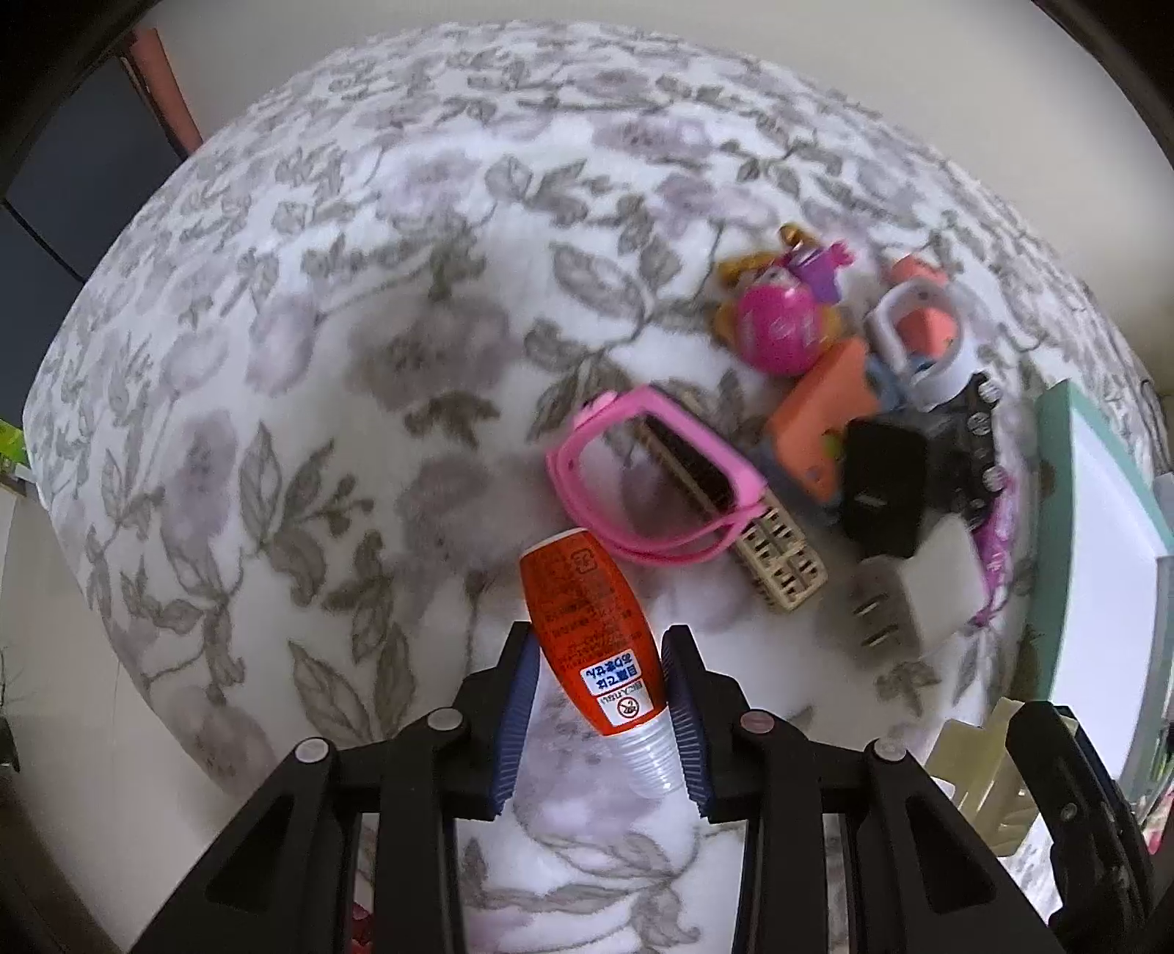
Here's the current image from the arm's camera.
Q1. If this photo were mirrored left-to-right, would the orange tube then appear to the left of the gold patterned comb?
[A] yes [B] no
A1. [B] no

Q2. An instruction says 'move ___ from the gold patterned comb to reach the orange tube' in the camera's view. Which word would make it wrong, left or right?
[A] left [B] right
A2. [B] right

